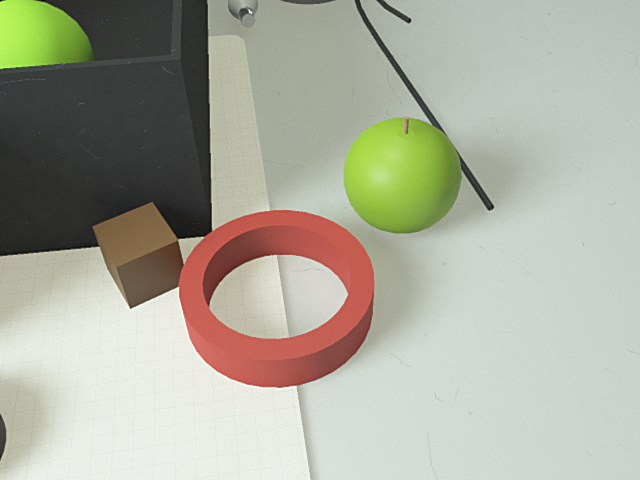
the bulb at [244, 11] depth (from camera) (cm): 57.4
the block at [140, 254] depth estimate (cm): 37.1
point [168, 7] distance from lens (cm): 60.5
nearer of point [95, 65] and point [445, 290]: point [95, 65]
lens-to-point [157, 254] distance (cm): 37.5
